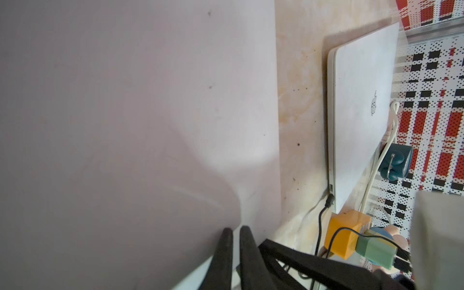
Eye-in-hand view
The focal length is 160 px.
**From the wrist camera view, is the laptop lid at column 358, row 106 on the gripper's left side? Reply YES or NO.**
NO

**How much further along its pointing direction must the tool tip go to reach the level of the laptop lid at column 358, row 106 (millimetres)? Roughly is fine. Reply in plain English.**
Approx. 152 millimetres.

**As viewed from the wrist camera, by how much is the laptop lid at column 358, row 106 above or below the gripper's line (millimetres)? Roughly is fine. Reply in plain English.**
Around 31 millimetres up, I think.

